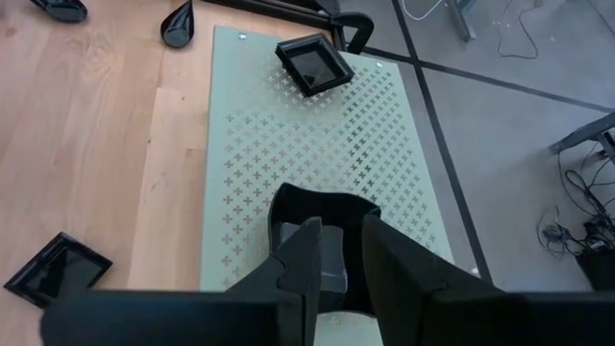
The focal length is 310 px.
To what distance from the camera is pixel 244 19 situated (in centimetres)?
56.8

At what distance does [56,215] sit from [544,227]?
2.299 m

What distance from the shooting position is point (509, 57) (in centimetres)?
267.6

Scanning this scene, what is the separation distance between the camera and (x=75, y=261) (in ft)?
1.043

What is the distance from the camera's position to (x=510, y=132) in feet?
7.174

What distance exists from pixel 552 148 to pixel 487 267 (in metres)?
1.284

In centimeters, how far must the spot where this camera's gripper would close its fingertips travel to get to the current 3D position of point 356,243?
14.9

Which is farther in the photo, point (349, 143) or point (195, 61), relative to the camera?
point (195, 61)

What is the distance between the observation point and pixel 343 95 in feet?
1.142

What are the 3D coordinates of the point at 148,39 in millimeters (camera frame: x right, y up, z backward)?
(-248, 210, -478)

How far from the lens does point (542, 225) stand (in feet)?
6.113

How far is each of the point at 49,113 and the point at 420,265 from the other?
47.4 centimetres

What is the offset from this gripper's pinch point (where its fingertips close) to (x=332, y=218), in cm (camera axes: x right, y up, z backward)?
(0.9, -1.7, -14.7)

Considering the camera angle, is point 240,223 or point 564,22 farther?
point 564,22

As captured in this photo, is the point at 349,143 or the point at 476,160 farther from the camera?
the point at 476,160

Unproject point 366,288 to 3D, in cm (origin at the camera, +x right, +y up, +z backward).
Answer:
(4.3, -8.3, -22.8)

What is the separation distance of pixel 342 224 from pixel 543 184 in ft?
7.734

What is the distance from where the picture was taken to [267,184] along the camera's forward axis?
269 millimetres

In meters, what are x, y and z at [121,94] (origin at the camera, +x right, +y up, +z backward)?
(-0.256, 0.111, -0.423)

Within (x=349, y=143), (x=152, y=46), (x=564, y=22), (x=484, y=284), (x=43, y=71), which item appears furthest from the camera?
(x=564, y=22)

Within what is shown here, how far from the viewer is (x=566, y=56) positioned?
3.064 meters

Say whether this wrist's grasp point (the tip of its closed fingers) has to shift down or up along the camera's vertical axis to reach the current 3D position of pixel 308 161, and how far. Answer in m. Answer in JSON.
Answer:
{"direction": "up", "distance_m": 0.031}

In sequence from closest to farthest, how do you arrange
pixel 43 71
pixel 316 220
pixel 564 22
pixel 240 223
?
pixel 316 220, pixel 240 223, pixel 43 71, pixel 564 22

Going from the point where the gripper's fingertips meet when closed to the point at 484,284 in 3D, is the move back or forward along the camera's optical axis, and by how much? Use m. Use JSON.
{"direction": "back", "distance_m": 0.048}

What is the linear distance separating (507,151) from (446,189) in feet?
2.342

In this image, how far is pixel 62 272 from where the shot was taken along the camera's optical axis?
0.311 meters

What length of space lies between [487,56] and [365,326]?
2934 mm
